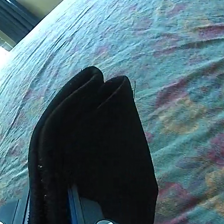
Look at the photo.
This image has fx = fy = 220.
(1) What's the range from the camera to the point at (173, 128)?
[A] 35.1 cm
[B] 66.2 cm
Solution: A
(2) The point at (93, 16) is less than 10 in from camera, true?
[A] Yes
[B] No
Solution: B
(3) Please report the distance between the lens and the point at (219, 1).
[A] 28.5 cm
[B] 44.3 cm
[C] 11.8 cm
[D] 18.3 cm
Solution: B
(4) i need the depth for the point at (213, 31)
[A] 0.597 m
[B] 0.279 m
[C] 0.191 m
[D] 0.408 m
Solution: D
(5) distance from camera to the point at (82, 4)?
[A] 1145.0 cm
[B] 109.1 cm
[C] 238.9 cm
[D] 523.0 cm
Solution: B
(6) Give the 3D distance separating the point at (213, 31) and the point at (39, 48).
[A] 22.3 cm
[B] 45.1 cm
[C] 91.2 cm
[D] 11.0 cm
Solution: C
